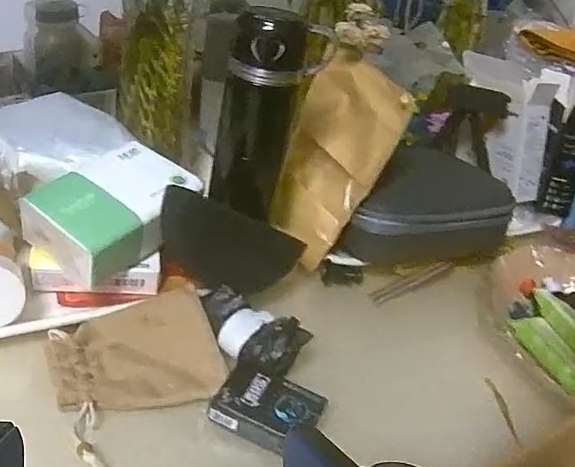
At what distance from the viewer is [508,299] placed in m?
0.638

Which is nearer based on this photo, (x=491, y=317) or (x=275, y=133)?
(x=275, y=133)

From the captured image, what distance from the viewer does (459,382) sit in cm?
53.8

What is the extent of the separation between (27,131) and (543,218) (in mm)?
645

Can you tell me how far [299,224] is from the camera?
632 millimetres

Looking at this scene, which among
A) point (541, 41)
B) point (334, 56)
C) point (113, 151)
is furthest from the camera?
point (541, 41)

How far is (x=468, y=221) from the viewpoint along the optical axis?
63.0 cm

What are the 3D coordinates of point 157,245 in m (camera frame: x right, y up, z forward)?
(-0.110, -0.010, 0.530)

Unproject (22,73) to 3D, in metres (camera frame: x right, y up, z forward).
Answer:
(-0.403, 0.260, 0.912)

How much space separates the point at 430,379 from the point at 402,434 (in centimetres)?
7.5

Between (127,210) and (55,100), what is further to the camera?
(55,100)

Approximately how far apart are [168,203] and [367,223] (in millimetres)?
198

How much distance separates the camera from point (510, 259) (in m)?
0.674

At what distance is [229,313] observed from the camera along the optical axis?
496mm

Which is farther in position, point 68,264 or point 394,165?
point 394,165

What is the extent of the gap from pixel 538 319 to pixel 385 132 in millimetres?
230

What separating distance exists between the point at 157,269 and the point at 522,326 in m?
0.341

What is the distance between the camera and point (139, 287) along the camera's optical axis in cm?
52.8

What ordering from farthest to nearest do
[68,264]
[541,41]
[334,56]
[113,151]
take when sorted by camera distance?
1. [541,41]
2. [334,56]
3. [113,151]
4. [68,264]

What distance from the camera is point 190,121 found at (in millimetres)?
652

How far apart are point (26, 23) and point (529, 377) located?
0.929 metres

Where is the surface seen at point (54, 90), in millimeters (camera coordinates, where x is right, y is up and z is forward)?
(-335, 217, 876)

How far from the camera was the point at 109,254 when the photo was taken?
18.74 inches
